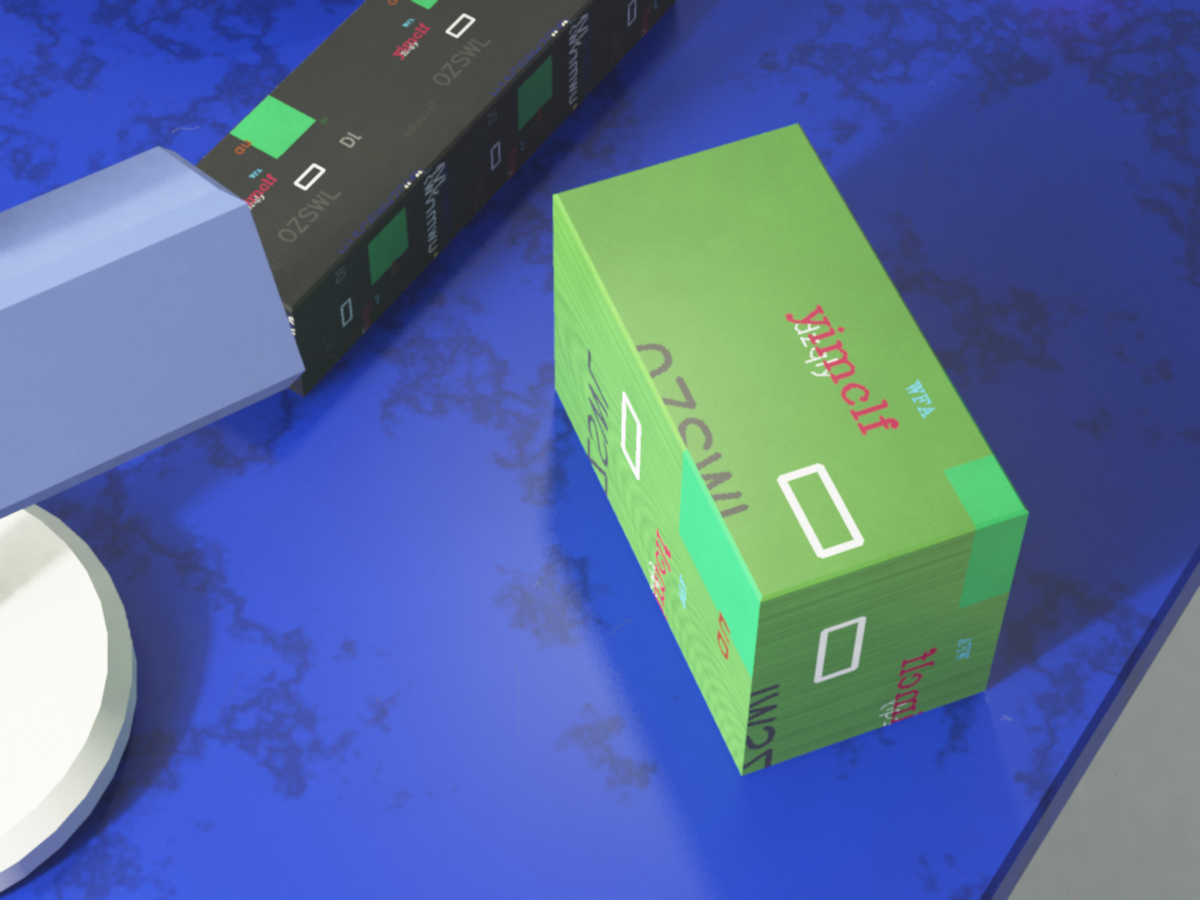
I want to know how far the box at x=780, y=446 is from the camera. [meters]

0.580m

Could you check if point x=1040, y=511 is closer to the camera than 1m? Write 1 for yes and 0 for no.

1

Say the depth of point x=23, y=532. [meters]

0.636m

